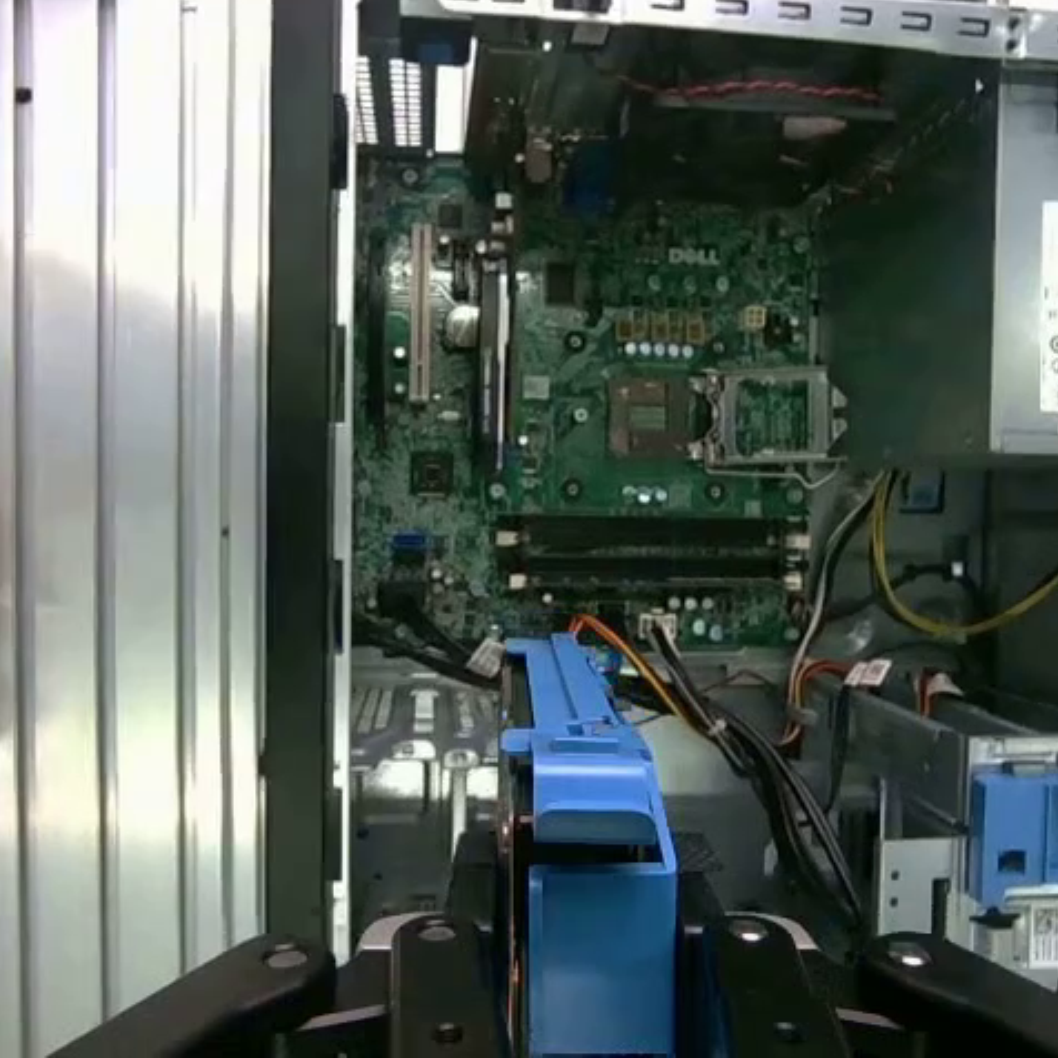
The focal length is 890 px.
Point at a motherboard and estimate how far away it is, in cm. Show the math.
Position in the image: (592, 418)
Opposite edges: (589, 612), (597, 210)
Apparent span = √((597 − 589)² + (612 − 210)²) = 402 px
Real span ≈ 20.5 cm
Distance from the camera = focal length × real span ÷ apparent span = 890 × 20.5 ÷ 402 = 45.4 cm
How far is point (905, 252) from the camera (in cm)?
38.3
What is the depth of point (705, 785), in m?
0.48
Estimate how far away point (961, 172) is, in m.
0.34
